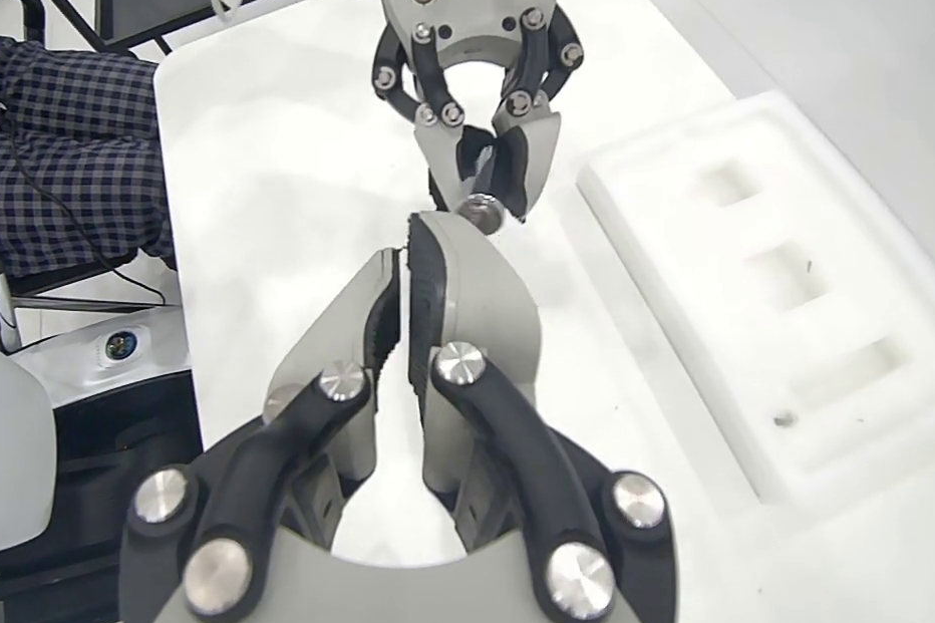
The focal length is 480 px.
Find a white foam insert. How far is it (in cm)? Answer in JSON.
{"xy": [830, 349], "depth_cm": 33.9}
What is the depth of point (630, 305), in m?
0.406
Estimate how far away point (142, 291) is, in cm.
94.0
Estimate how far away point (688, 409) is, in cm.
36.5
